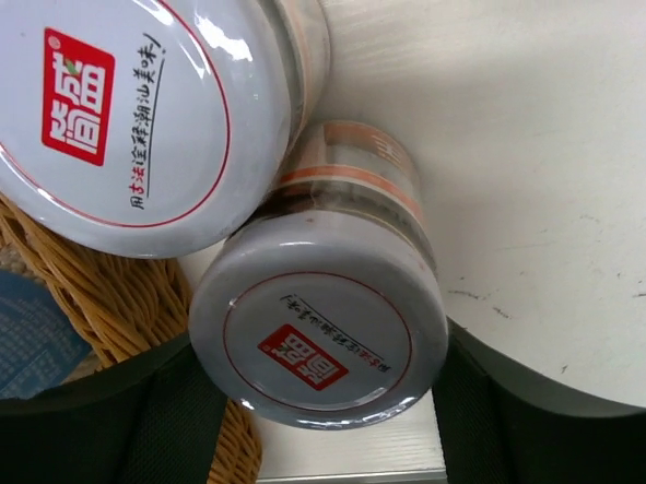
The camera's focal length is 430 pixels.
(1) How big is the sideways gap from the hand to the jar at pixel column 151, row 115, and which way? (in inches)
Solution: left 1.1 inches
(2) Sideways move to line up with the wicker tray at pixel column 127, row 305, please. (in inches)
Solution: left 3.0 inches
